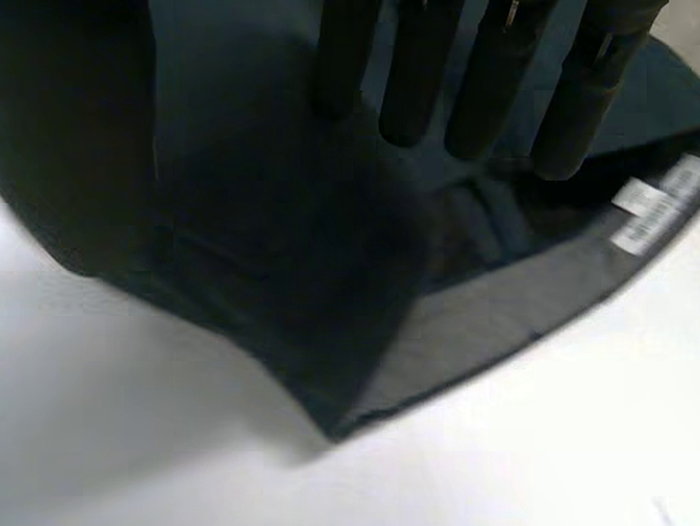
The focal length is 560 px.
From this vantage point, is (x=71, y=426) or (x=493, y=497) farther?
(x=493, y=497)

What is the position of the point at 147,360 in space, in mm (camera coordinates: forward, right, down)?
(181, -66, 32)

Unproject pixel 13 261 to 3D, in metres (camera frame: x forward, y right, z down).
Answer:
(0.170, -0.104, 0.000)

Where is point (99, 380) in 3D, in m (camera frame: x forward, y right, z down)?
(0.171, -0.077, 0.036)

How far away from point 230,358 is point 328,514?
64 mm

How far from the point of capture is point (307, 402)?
202 millimetres

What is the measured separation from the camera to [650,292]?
1.346 feet

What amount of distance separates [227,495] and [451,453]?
10.2cm

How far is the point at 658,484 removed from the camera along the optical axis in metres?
0.317

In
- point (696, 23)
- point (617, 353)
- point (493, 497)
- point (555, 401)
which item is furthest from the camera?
point (696, 23)

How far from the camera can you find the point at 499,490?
0.247m

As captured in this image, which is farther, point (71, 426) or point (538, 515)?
point (538, 515)

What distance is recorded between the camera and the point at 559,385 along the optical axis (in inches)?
11.85

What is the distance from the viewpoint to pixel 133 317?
0.184 meters

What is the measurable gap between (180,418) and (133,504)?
0.028 m

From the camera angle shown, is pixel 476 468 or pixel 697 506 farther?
pixel 697 506

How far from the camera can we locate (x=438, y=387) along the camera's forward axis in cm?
24.7

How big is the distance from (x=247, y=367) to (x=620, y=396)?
240 millimetres

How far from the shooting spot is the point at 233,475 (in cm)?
18.2

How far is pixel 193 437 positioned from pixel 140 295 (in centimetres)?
5.0

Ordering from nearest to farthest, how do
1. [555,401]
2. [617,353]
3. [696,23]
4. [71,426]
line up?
1. [71,426]
2. [555,401]
3. [617,353]
4. [696,23]

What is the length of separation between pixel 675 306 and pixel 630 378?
0.392 ft

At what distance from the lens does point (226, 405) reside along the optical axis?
190 mm
